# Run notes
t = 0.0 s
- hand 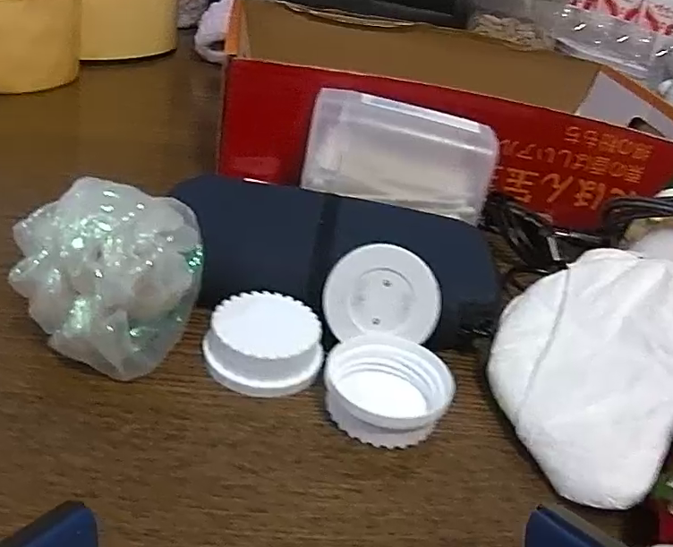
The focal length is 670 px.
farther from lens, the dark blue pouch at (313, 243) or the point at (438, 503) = dark blue pouch at (313, 243)
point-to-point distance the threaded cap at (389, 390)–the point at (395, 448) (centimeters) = 1.9
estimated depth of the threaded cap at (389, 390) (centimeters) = 20.5
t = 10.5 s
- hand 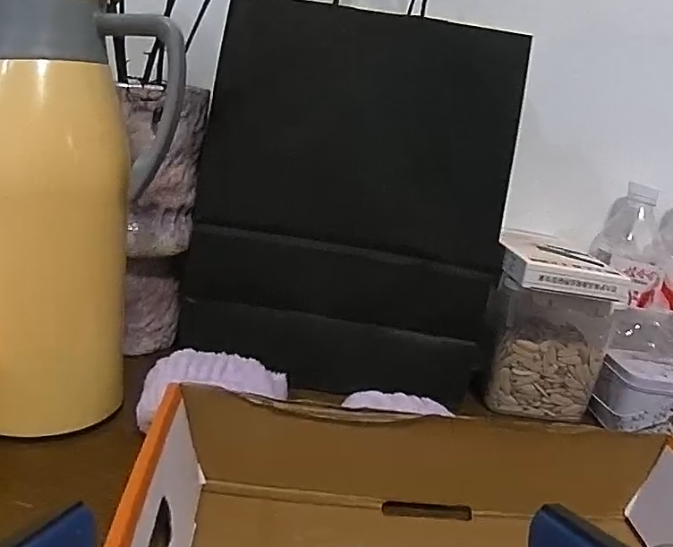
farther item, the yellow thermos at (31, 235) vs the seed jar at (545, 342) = seed jar
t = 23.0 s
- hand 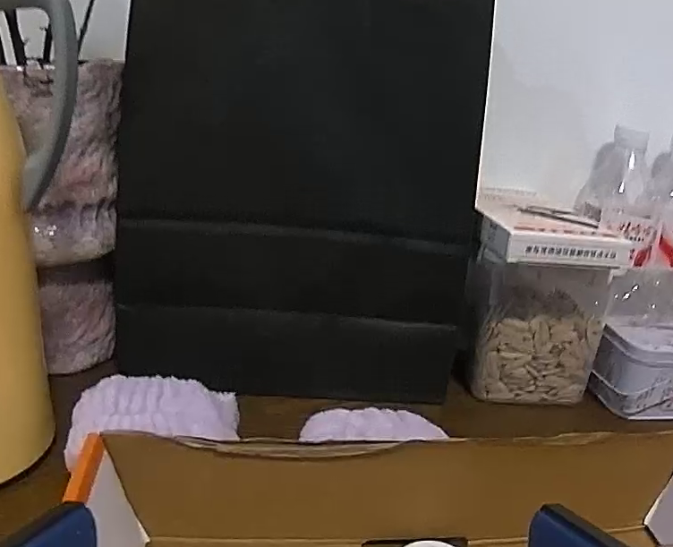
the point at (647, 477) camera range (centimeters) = 33.5
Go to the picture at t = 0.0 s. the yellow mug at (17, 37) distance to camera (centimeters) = 42.0
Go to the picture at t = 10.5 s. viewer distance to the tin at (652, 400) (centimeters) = 54.1
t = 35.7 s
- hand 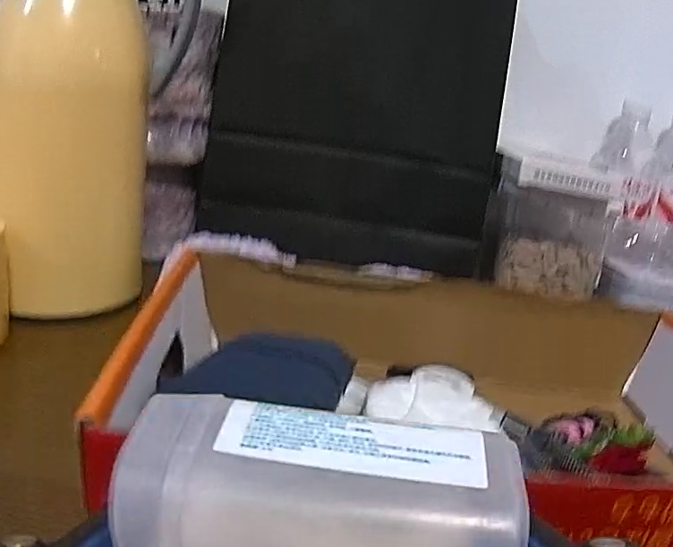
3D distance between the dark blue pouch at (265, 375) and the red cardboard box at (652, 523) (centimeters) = 18.3
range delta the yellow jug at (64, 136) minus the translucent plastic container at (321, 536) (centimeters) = 30.7
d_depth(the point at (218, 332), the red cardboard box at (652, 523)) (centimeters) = 21.1
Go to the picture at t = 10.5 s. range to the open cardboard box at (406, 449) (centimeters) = 38.4
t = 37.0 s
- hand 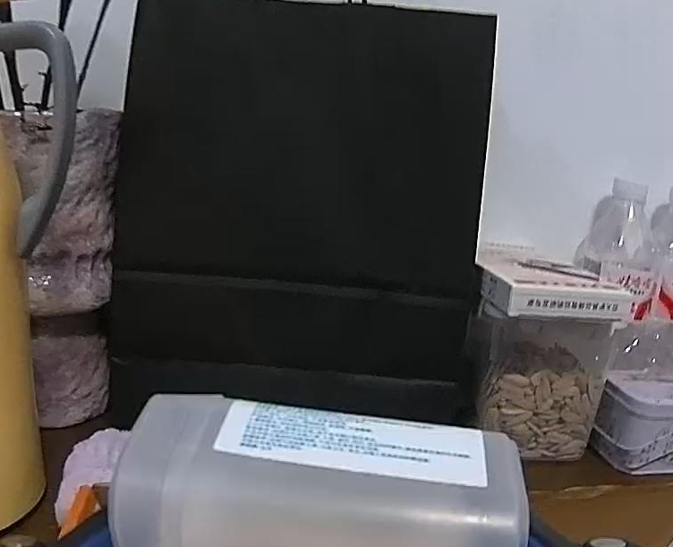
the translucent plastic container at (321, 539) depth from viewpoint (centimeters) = 10.9
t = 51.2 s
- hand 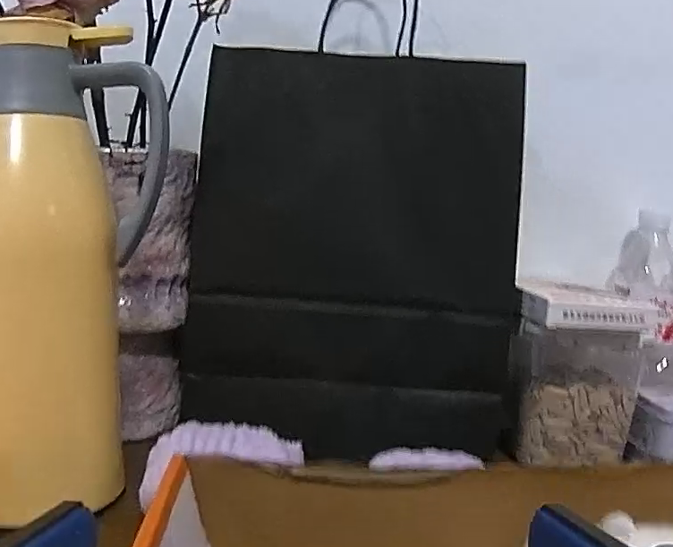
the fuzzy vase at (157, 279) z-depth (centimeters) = 50.5
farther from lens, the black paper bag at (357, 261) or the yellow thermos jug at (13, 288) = black paper bag
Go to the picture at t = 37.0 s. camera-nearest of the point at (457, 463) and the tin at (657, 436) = point at (457, 463)
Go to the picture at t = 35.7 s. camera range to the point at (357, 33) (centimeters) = 55.1
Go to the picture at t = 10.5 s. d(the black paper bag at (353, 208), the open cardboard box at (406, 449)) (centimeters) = 22.1
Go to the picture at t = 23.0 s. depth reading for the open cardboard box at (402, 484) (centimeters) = 31.5
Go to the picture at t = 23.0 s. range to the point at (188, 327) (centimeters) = 47.4
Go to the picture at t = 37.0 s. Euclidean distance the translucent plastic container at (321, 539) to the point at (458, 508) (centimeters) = 2.5
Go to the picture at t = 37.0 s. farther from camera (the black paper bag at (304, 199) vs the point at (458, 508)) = black paper bag at (304, 199)
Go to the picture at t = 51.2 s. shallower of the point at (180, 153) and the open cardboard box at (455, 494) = open cardboard box at (455, 494)
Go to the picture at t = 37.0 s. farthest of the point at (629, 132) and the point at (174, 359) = point at (629, 132)
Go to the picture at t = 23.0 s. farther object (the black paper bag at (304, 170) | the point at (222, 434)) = black paper bag at (304, 170)
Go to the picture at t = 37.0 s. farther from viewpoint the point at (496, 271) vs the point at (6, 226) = point at (496, 271)
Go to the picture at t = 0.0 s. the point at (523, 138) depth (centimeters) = 33.9
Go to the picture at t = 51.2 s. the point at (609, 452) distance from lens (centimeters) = 51.1
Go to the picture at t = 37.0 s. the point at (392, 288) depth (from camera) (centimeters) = 45.5
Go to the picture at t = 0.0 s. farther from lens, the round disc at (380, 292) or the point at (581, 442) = round disc at (380, 292)
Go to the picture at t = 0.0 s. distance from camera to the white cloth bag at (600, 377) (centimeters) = 21.4
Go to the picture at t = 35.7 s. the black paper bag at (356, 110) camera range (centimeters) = 56.6
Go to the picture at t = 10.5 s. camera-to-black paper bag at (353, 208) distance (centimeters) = 53.7
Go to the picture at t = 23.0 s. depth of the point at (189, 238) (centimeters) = 45.9
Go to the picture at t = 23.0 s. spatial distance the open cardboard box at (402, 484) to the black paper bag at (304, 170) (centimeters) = 22.7
